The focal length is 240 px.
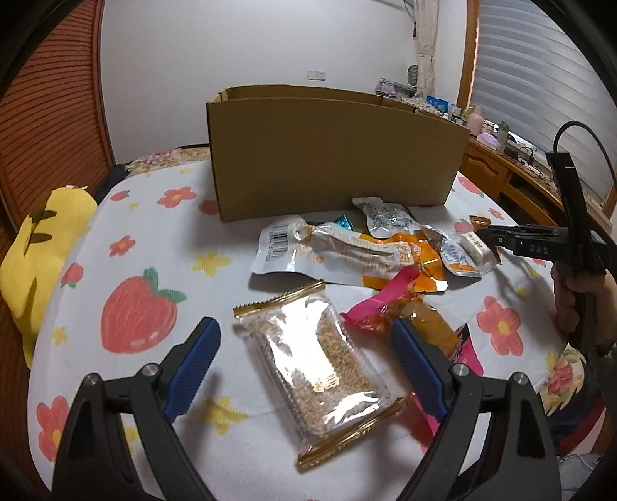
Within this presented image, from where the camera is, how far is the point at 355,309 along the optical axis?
0.497ft

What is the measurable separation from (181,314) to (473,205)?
42.6cm

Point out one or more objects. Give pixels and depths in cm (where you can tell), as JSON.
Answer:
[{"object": "cardboard box", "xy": [331, 155], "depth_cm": 20.8}, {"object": "white cloth", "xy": [161, 246], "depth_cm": 20.0}, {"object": "clear cracker pack", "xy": [316, 363]}]

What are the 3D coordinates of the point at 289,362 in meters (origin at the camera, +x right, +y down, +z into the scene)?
(-0.009, 0.057, 0.116)

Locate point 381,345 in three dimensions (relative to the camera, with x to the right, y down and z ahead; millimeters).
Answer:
(50, 60, 146)

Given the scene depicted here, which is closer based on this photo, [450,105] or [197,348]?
[197,348]

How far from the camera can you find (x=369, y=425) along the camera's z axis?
0.306 ft

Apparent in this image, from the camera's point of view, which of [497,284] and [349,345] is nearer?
[349,345]

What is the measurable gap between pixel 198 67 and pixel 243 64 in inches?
14.48

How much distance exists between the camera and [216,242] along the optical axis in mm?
208

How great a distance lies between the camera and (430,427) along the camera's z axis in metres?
0.097

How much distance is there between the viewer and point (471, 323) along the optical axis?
159 mm

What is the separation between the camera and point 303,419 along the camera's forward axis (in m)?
0.095

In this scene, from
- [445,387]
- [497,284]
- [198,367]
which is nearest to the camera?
[445,387]

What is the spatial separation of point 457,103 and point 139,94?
2.609m

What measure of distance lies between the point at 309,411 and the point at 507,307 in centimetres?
21.5

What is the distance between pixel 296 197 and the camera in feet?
0.768

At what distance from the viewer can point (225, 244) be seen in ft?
0.684
